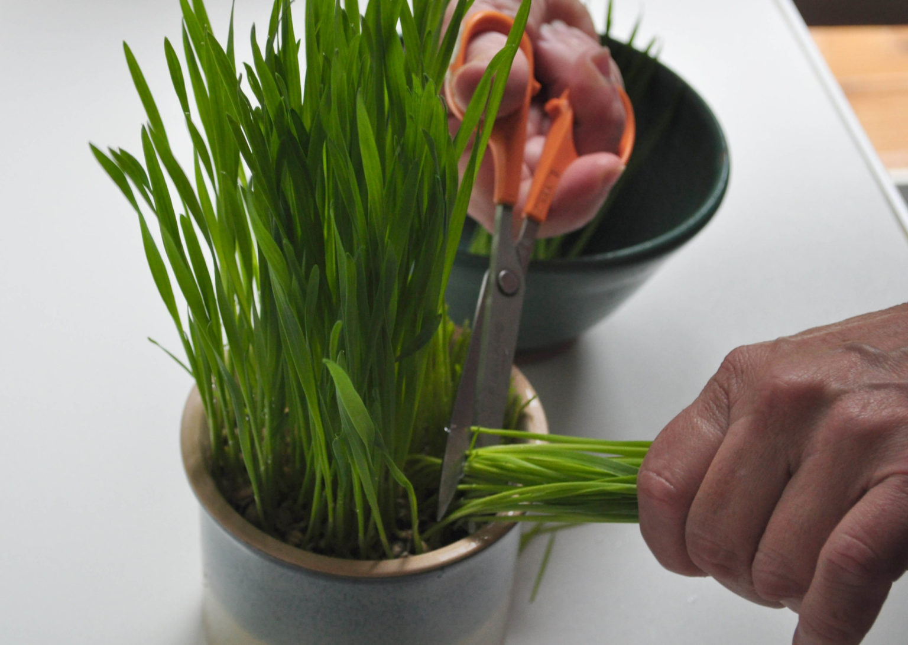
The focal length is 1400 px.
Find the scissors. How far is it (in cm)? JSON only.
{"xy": [506, 250], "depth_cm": 59.1}
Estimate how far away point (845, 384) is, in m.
0.458
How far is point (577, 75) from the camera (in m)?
0.677
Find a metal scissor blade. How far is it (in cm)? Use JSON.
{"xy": [462, 411], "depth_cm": 54.6}
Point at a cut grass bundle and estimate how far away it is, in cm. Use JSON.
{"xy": [550, 479], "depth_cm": 53.1}
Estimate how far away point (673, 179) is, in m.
0.765
